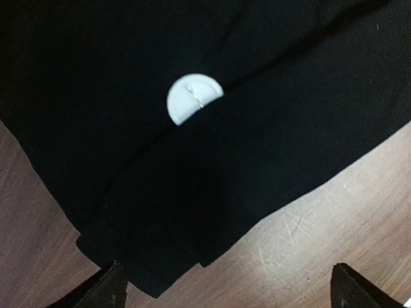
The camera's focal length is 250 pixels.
### Is the gripper to the left of the white disc at (195,99) in the image? True or false?
False.

### If I'm looking through this camera, how far away is the white disc at (195,99)?
0.178 m.

### how much up/down does the arm need to go, in the gripper frame, to face the white disc at (195,99) straight on
Up by 0.048 m.

